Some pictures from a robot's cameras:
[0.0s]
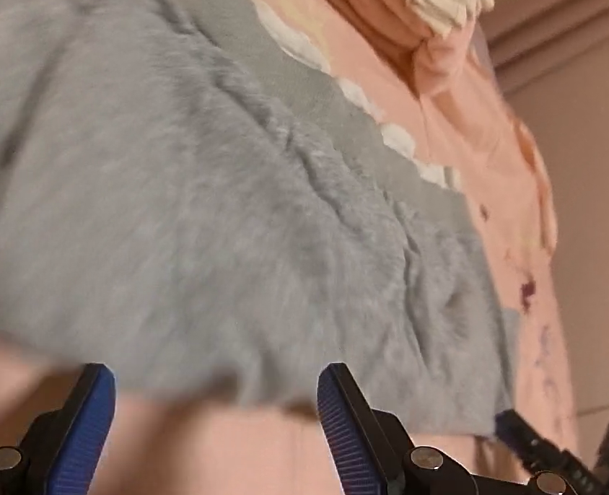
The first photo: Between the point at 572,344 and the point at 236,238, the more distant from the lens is the point at 572,344.
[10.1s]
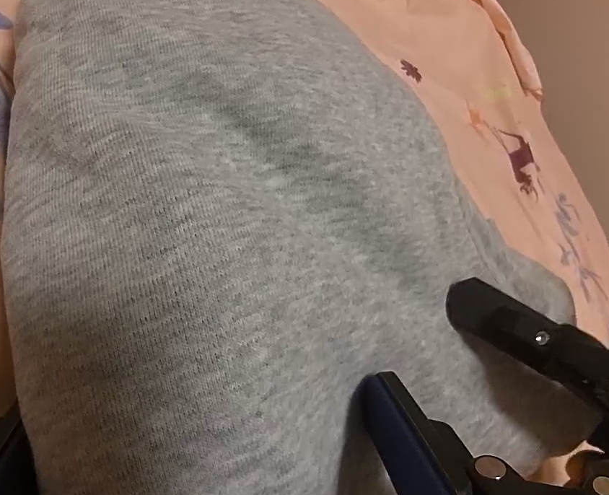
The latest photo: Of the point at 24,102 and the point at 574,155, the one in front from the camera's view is the point at 24,102.
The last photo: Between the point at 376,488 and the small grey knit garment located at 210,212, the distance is 8 cm.
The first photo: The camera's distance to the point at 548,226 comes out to 92 cm.
